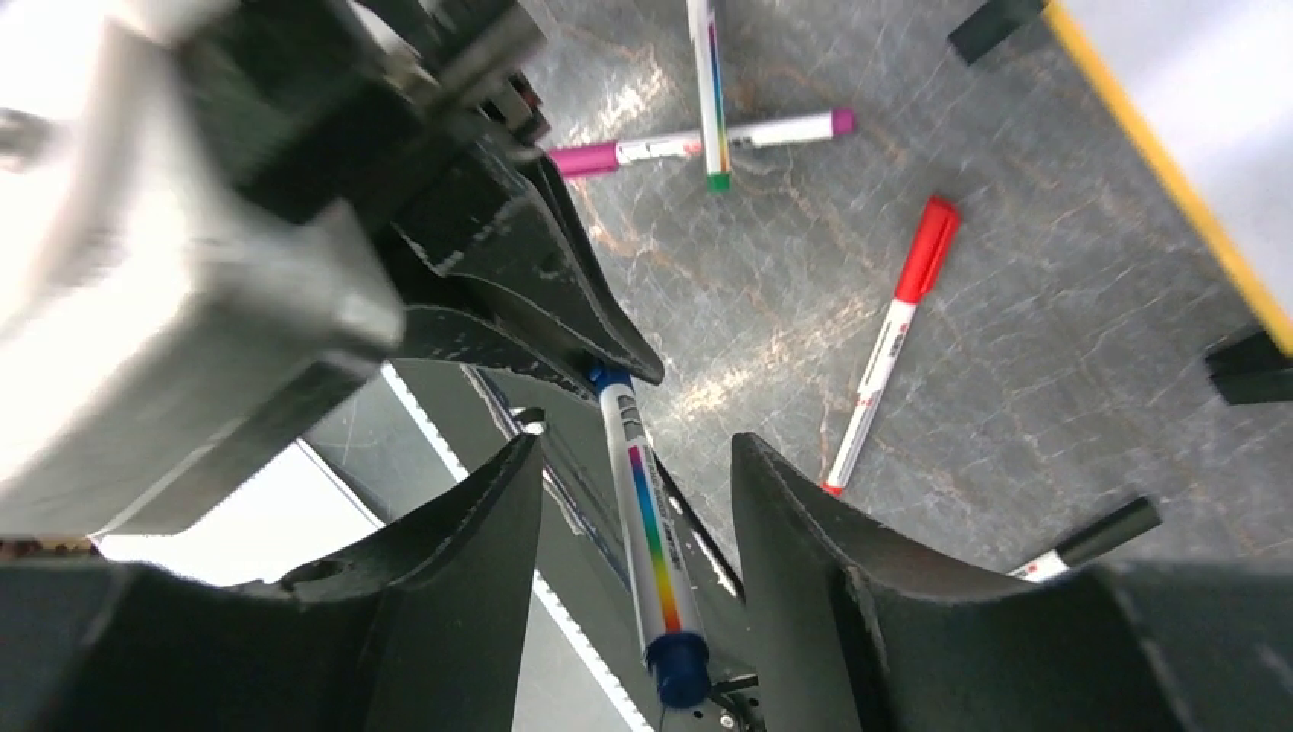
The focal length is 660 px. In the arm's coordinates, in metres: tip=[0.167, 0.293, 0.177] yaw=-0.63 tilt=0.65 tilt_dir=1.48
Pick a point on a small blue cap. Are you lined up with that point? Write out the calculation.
Small blue cap: pixel (680, 648)
Where the gripper would land if lowered vertically: (644, 437)
Error right in the image: about 0.026 m
Error up in the image: about -0.011 m
Image right, in the arm's axes = (cos(yaw), sin(yaw)) = (cos(-0.63), sin(-0.63)) = (0.808, -0.589)
Image up, in the arm's axes = (-sin(yaw), cos(yaw)) = (0.589, 0.808)
Move = error right * image right + error up * image up = 0.026 * (0.808, -0.589) + (-0.011) * (0.589, 0.808) = (0.015, -0.024) m
Goal = tip + move = (0.167, 0.293) + (0.015, -0.024) = (0.182, 0.269) m
Length of the move = sqrt(0.015^2 + (-0.024)^2) = 0.028 m
Lined up (within 0.02 m)? 0.028 >= 0.02, so no
